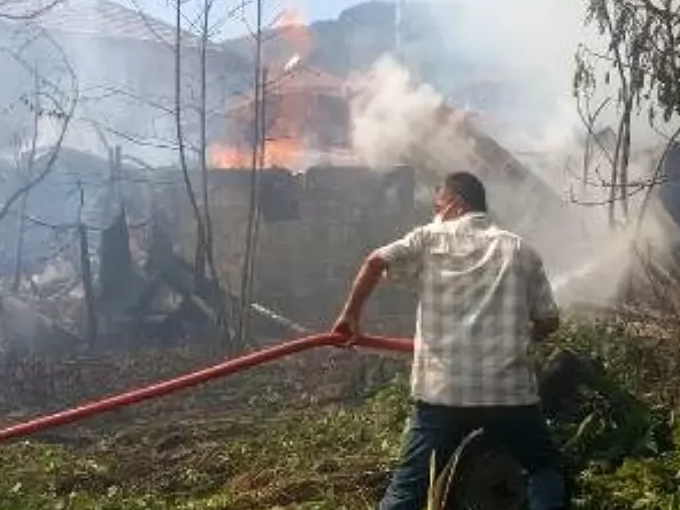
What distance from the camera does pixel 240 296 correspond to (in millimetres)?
15140

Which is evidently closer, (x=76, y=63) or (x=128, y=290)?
(x=128, y=290)

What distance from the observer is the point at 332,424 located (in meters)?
8.04

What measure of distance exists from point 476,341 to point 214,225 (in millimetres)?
13487

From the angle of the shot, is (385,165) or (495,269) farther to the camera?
(385,165)

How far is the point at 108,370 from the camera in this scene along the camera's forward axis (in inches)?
512

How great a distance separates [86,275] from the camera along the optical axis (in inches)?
611

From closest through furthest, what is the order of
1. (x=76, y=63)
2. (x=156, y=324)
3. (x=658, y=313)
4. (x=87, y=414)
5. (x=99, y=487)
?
1. (x=87, y=414)
2. (x=99, y=487)
3. (x=658, y=313)
4. (x=156, y=324)
5. (x=76, y=63)

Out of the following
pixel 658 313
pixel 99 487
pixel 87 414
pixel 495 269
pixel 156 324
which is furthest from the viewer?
pixel 156 324

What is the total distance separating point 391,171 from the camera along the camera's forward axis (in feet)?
57.2

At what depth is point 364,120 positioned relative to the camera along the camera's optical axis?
20.7 m

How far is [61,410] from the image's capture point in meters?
11.0

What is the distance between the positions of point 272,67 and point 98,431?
23.2 meters

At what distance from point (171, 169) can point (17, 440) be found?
442 inches

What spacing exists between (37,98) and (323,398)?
35.5 ft

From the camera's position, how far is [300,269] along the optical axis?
17.3m

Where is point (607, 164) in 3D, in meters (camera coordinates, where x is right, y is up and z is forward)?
(3.41, 1.15, 14.08)

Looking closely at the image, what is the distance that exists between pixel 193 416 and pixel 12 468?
2.65 metres

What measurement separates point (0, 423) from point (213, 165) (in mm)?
9872

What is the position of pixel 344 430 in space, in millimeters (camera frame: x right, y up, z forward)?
(30, -1203, 7739)

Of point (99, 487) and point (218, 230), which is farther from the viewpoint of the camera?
point (218, 230)

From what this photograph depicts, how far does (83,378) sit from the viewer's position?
12.4 metres

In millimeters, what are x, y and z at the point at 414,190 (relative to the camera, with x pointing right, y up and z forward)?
(1155, 1011, 17300)
